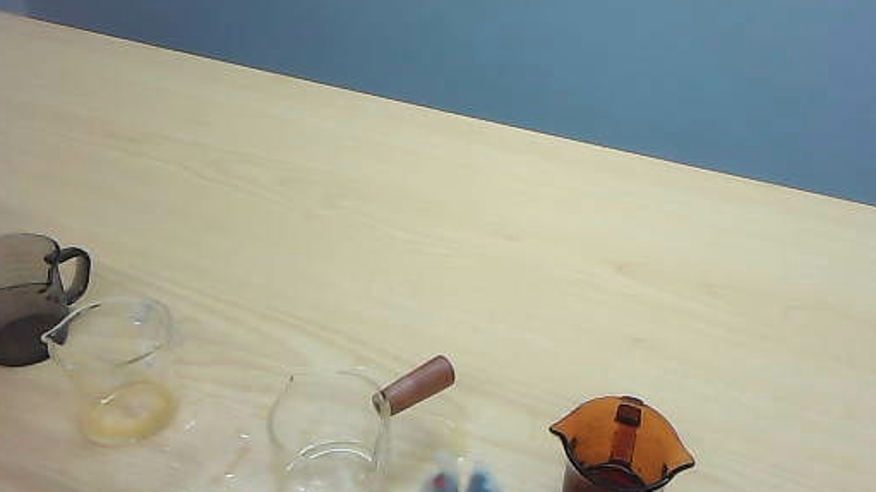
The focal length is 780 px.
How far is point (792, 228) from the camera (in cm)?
68.6
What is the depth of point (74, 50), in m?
0.869
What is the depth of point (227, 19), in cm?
106.0
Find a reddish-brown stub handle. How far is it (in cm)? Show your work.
Position in the image: (432, 376)
Opposite edges: (386, 400), (452, 366)
Span in the image = sqrt((452 - 386)^2 + (400 - 366)^2) = 74 px
Real span: about 4.1 cm
Distance from the camera = focal length * real span / span in the image = 780 * 4.1 / 74 = 43.2 cm
